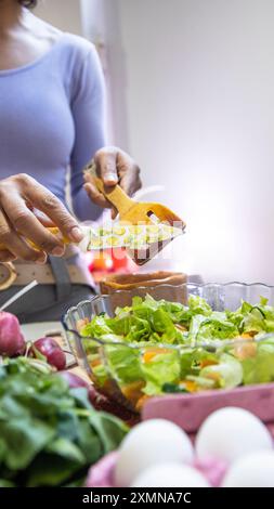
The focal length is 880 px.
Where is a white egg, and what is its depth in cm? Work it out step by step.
Location: (151, 448)
Endpoints: (115, 468), (184, 432)
Size in the image = √((184 − 115)² + (468 − 432)²) = 78 px
Physical size ≈ 5.3 cm
Distance from the camera = focal length × physical size ÷ size in the image = 880 × 5.3 ÷ 78 = 59.8 cm
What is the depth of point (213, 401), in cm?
68.1
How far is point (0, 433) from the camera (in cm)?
61.3
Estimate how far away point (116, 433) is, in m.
0.664
